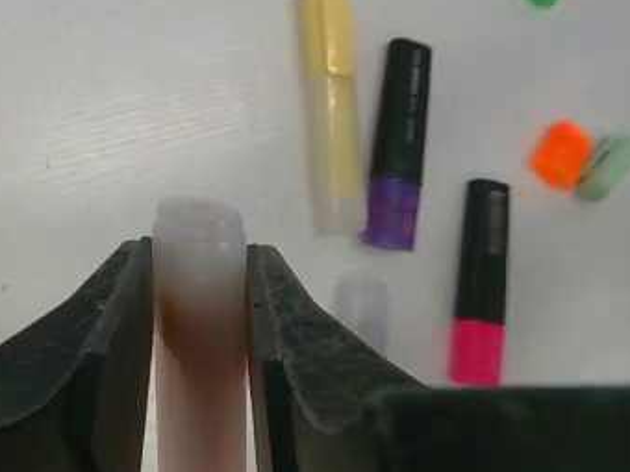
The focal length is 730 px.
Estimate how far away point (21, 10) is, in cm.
30.2
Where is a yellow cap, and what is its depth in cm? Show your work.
Location: (328, 39)
Opposite edges: (303, 33), (353, 29)
Size in pixels = √((353 − 303)² + (33 − 29)²) = 50 px
True size ≈ 2.4 cm
Distance = focal length × true size ÷ size in pixels = 730 × 2.4 ÷ 50 = 35.0 cm
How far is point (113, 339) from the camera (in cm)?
9.9
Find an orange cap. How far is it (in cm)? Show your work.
Location: (564, 150)
Opposite edges: (547, 184), (576, 126)
Size in pixels = √((576 − 547)² + (184 − 126)²) = 65 px
True size ≈ 3.5 cm
Distance = focal length × true size ÷ size in pixels = 730 × 3.5 ÷ 65 = 39.3 cm
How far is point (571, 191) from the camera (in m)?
0.40
